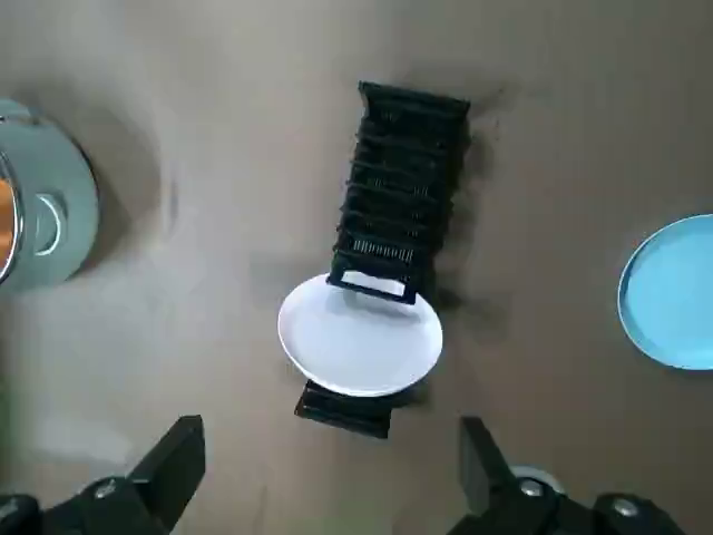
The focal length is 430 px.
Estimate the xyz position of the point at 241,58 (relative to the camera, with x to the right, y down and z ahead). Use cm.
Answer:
(-14.7, -26.6, 54.0)

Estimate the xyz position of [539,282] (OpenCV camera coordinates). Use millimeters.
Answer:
(227, 16, 536)

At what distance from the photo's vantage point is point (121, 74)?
566 mm

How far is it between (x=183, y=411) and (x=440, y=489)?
0.394 meters

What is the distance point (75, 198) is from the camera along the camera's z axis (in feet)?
1.868

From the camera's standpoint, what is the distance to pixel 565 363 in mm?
549

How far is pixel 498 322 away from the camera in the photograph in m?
0.553

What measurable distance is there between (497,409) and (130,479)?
544 mm

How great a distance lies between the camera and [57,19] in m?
0.566

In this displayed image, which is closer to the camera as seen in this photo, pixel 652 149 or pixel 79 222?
pixel 652 149

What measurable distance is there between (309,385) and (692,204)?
502 mm

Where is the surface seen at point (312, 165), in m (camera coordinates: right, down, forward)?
(-0.058, -0.133, 0.552)

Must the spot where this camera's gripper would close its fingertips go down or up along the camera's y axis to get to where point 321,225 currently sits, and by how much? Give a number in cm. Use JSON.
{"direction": "up", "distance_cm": 11.2}

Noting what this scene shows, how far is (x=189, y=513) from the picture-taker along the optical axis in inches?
26.70

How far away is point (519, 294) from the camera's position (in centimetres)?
54.3

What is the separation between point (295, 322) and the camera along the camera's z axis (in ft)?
1.587

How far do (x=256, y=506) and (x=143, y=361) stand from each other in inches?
11.05

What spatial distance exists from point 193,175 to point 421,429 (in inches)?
18.33

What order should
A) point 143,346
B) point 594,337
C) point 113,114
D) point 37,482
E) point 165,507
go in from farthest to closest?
point 37,482 > point 143,346 > point 113,114 > point 594,337 > point 165,507

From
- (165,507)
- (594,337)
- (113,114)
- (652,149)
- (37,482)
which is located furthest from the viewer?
(37,482)

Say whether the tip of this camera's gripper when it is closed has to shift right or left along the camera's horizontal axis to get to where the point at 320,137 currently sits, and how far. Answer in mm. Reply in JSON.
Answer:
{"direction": "left", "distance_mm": 39}

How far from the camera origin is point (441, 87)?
0.512 metres

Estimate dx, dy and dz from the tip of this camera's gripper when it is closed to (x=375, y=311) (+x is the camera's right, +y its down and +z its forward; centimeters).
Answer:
(3.0, -0.4, 36.9)

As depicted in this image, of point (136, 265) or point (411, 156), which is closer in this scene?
point (411, 156)

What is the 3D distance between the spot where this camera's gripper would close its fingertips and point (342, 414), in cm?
39.8

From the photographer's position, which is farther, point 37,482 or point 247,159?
point 37,482

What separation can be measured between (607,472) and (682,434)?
0.103m
